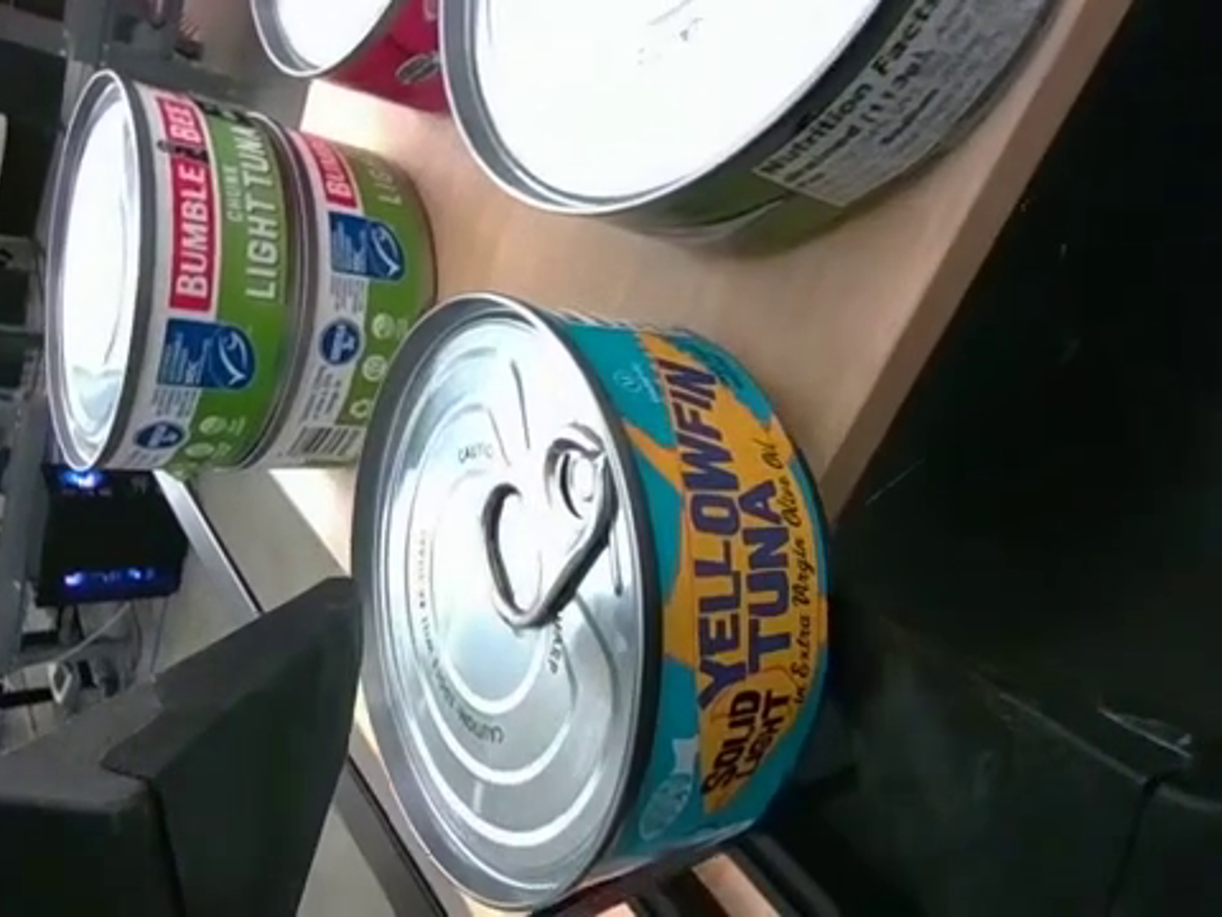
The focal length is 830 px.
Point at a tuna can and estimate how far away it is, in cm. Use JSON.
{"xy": [238, 284], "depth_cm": 16.0}
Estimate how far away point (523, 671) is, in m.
0.11
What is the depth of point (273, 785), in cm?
7.6
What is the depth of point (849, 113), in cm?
9.2
